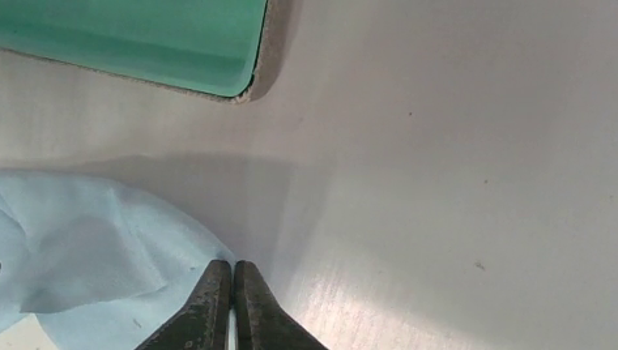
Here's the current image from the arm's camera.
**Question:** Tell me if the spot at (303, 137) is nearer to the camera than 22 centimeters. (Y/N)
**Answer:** Y

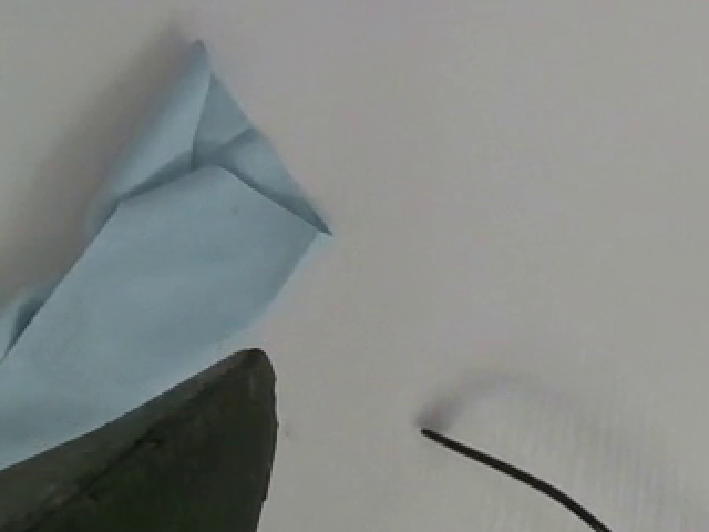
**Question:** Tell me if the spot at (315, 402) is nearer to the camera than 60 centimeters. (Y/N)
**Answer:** Y

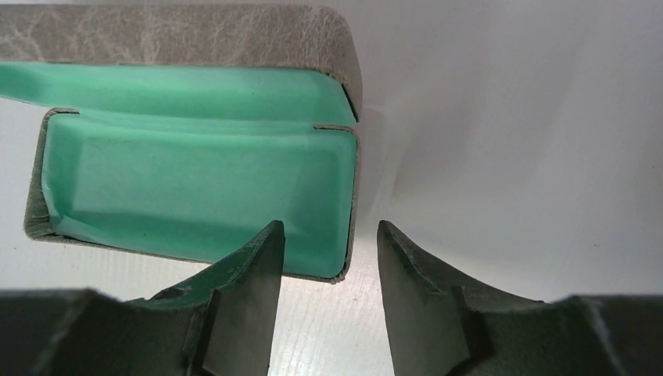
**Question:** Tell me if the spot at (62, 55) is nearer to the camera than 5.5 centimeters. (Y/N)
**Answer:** N

